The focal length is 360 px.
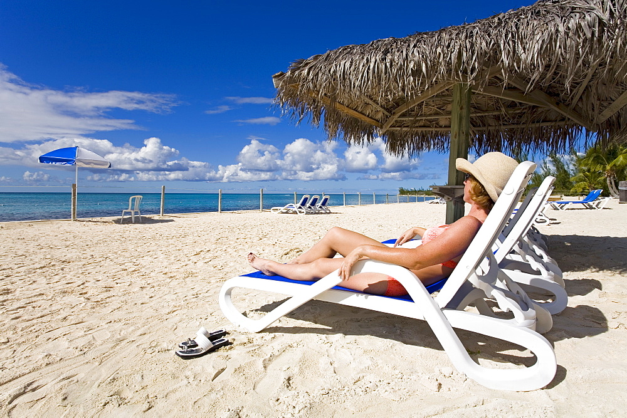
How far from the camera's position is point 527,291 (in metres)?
3.27

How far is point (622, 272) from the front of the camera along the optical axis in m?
3.56

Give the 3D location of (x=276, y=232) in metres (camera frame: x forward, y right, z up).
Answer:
(7.82, -0.80, -0.51)

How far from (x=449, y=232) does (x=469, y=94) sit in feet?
10.3

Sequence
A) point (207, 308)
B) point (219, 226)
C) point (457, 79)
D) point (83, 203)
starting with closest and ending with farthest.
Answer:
point (207, 308), point (457, 79), point (219, 226), point (83, 203)

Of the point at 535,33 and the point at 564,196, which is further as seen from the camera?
the point at 564,196

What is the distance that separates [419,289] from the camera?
1.73 meters

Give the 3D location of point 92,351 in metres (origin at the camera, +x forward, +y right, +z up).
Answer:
(2.05, -1.27, -0.82)

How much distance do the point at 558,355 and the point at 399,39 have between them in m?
3.15

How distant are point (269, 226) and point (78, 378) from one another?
7.33 metres

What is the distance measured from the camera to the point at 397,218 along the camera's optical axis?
12055mm

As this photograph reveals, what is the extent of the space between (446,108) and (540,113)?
1.46 m

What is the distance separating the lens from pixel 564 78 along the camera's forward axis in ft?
13.3

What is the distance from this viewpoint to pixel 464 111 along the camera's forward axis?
4.29m

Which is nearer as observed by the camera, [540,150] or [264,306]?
[264,306]

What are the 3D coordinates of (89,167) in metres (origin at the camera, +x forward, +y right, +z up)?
(11.11, -6.97, 1.31)

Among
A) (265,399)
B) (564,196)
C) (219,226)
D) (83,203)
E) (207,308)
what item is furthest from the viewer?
(83,203)

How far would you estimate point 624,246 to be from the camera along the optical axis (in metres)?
4.96

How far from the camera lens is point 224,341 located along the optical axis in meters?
2.08

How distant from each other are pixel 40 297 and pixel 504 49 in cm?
460

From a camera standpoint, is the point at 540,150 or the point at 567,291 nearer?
the point at 567,291

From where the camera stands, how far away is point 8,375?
1.79 meters

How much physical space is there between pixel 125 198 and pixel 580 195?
56.4m
